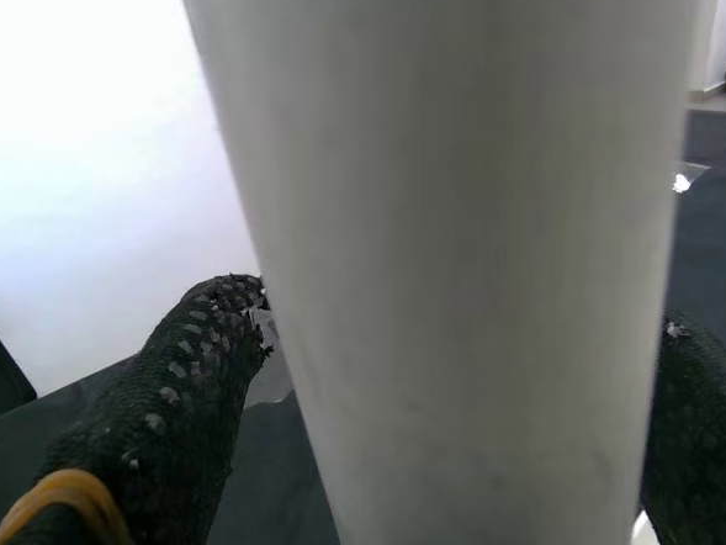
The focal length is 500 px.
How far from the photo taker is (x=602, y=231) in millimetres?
44

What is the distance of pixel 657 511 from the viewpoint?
2.83 inches

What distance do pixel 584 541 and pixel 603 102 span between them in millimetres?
54

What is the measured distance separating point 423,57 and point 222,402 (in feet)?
0.177

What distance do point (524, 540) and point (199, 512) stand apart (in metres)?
0.041

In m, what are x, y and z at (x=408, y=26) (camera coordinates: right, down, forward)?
(0.003, -0.019, 0.038)

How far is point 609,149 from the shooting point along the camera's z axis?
0.041 m

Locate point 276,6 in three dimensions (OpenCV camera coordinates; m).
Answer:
(-0.007, -0.022, 0.040)

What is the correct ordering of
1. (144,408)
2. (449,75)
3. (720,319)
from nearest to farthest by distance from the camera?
(449,75), (144,408), (720,319)

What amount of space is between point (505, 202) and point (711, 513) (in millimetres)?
52

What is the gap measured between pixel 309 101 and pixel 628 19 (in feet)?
0.086

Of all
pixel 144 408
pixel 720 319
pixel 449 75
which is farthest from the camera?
pixel 720 319

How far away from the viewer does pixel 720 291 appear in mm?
363

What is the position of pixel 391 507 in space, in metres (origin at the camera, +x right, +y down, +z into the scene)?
(0.004, 0.029, 0.062)

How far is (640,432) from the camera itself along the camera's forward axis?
62 mm

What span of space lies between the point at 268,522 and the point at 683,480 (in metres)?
0.225

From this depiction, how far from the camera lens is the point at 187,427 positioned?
64 mm

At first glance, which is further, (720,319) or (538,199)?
(720,319)

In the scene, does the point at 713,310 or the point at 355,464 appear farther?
the point at 713,310

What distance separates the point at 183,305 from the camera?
7.9 cm

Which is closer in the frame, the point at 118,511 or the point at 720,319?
the point at 118,511

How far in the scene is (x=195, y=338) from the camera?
0.234ft

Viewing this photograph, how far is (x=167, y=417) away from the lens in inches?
2.42
